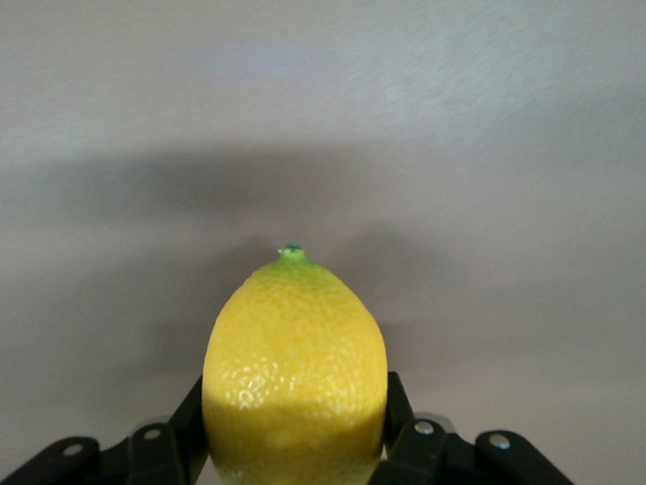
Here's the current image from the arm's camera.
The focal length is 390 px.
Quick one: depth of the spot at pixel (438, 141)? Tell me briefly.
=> About 0.162m from the camera.
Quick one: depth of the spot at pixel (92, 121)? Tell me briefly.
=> About 0.162m from the camera.
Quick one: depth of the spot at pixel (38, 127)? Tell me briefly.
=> About 0.163m from the camera.
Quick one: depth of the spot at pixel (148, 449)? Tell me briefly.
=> About 0.103m from the camera.
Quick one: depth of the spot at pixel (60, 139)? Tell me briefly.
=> About 0.164m from the camera.
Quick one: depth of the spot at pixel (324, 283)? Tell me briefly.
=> About 0.129m from the camera.
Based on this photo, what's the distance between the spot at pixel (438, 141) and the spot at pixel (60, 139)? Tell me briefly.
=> Straight line: 0.160m.
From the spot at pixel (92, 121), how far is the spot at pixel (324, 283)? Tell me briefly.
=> Around 0.121m.
